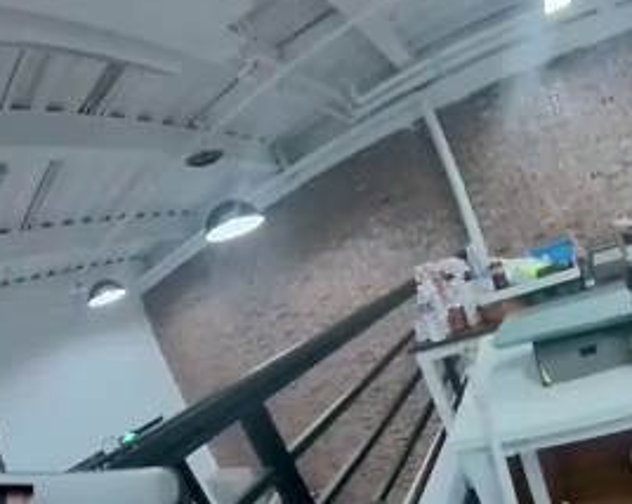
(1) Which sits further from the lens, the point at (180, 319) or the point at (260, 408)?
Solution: the point at (180, 319)
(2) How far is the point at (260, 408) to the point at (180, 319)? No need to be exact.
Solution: 17 feet
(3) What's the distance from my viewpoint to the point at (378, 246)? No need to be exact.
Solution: 12 feet
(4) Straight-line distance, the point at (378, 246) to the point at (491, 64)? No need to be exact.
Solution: 7 feet
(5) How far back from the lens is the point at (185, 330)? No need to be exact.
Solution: 18 feet
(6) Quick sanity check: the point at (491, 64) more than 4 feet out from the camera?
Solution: yes
